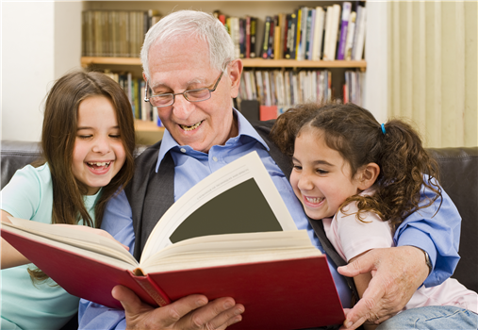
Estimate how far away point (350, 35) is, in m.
2.943
